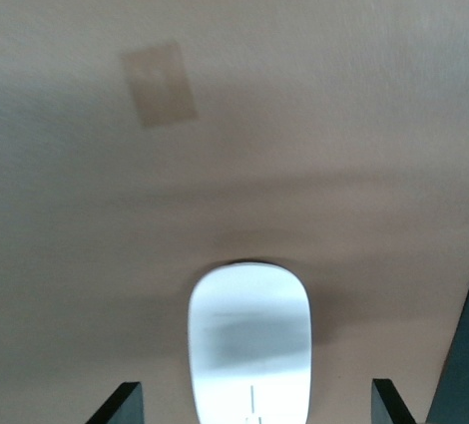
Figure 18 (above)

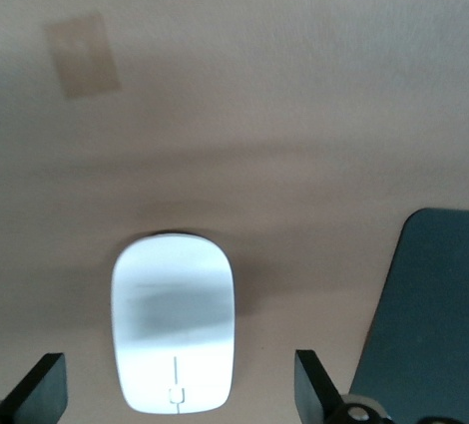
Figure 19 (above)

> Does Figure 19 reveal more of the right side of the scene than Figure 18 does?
Yes.
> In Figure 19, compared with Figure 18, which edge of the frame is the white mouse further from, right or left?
Right.
